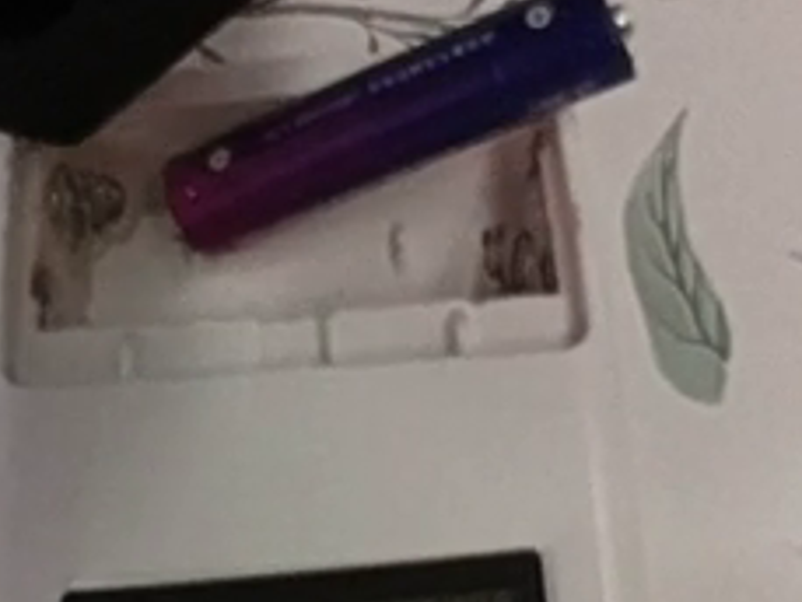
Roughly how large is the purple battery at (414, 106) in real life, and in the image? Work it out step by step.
True size ≈ 4.2 cm
Opposite edges: (170, 208), (619, 21)
Apparent size = √((619 - 170)² + (208 - 21)²) = 486 px
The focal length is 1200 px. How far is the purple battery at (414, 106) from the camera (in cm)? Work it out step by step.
Depth = focal length · true size / apparent size = 1200 · 4.2 / 486 = 10.4 cm
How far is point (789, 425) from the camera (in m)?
0.11
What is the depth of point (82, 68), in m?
0.09
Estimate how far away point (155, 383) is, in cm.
9.4
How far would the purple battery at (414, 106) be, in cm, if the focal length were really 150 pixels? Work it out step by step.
Depth = focal length · true size / apparent size = 150 · 4.2 / 486 = 1.3 cm
